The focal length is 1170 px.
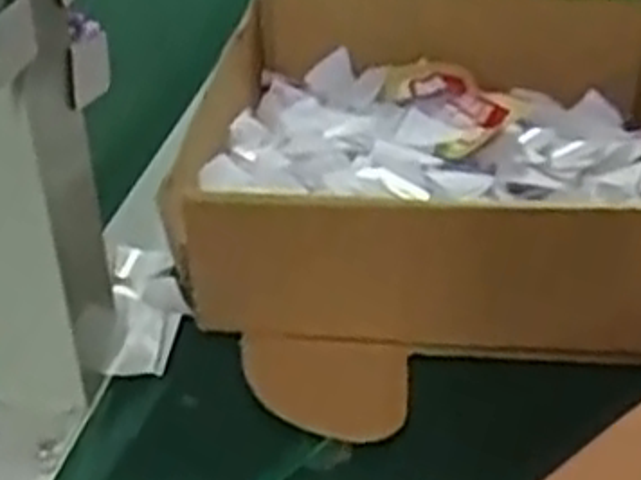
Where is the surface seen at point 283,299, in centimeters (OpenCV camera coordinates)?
(-1.5, 2.4, 46.1)

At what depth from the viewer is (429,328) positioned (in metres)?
0.46

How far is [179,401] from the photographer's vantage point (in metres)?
0.45

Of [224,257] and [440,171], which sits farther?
[440,171]

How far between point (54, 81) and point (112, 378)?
0.12m

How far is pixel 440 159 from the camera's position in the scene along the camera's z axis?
1.711ft

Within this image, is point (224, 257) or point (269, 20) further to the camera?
point (269, 20)

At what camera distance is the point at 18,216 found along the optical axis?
0.40 meters

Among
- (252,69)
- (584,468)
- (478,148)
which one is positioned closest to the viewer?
(584,468)

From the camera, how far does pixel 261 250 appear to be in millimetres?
448

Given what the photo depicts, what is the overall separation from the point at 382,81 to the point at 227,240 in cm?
16.8

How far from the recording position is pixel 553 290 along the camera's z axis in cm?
44.0

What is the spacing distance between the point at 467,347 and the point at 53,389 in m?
0.16

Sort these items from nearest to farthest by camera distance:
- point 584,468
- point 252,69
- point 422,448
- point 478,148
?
1. point 584,468
2. point 422,448
3. point 478,148
4. point 252,69

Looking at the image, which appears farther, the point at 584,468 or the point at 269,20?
the point at 269,20

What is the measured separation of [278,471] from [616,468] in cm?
12.5

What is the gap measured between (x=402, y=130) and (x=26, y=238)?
0.21 metres

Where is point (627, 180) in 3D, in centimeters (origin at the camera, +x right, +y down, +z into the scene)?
(14.0, -2.7, 52.9)

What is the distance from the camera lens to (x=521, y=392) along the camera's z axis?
0.46 meters

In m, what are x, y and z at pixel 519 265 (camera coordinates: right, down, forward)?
(0.074, 0.009, 0.434)

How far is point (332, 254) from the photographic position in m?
0.44

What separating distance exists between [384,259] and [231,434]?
8.8 centimetres

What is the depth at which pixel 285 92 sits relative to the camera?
589 mm
